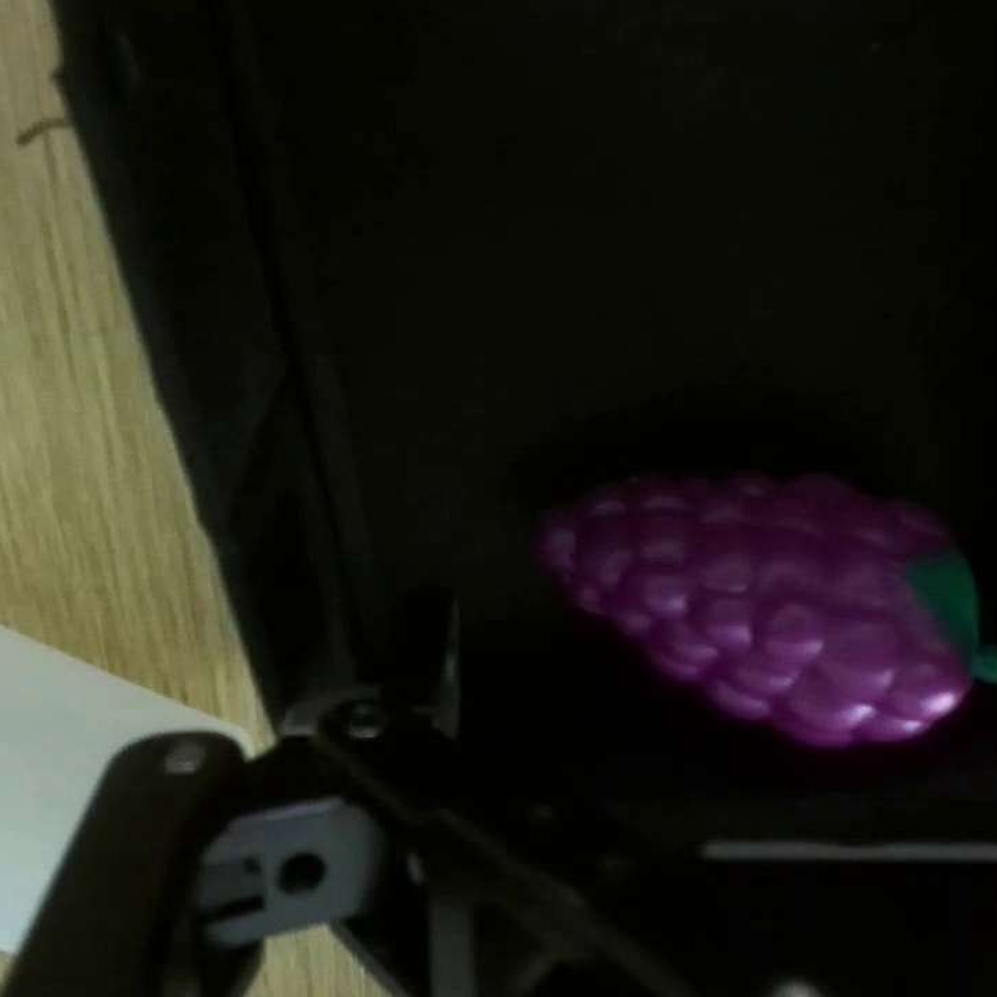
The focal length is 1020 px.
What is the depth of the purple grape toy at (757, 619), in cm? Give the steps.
True size ≈ 4.3 cm
Edge pixels: (757, 475), (757, 720)
Size in the image = 720 − 475 = 245 px
Depth = focal length × true size / size in the image = 1020 × 4.3 / 245 = 17.9 cm
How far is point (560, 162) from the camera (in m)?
0.174
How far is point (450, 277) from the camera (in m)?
0.181
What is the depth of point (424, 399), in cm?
19.0
